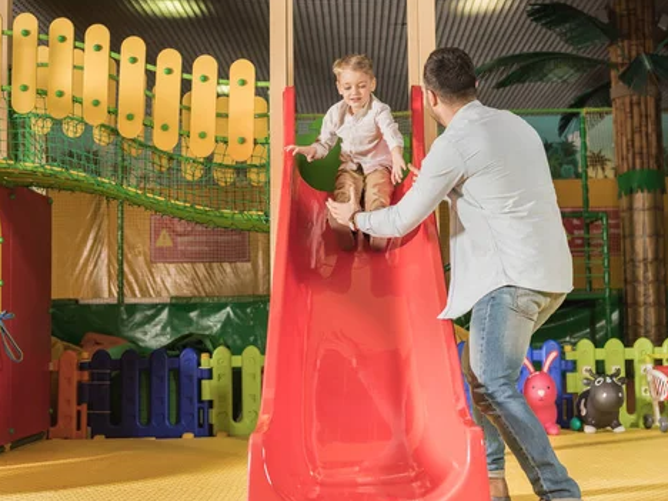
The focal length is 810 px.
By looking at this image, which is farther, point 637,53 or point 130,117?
point 637,53

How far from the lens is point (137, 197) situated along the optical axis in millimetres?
4847

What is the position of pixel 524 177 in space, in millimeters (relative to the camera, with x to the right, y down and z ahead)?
(586, -224, 2460)

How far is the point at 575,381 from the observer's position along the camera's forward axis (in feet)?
19.4

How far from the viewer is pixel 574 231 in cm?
897

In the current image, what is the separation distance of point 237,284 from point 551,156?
4.01 meters

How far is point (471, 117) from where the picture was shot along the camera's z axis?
99.9 inches

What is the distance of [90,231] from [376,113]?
19.7ft

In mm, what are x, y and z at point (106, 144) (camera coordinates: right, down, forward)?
(-1259, -585, 4525)

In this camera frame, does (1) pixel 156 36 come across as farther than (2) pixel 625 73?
Yes

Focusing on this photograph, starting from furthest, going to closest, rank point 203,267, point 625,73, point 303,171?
point 203,267 > point 625,73 > point 303,171

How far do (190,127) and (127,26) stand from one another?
19.6 feet

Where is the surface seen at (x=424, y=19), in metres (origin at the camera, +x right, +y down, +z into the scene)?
(0.43, -1.11, 3.85)

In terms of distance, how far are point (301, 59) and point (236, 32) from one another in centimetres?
118

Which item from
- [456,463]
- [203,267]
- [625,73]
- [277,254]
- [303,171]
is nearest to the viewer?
[456,463]

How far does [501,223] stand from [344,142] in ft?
5.16

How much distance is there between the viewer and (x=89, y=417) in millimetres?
5888

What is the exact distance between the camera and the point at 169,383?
19.3 feet

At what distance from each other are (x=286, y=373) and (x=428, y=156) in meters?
0.96

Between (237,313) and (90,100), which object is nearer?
(90,100)

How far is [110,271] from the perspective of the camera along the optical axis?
902cm

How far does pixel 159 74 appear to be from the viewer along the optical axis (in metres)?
4.46

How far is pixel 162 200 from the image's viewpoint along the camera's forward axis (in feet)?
16.1
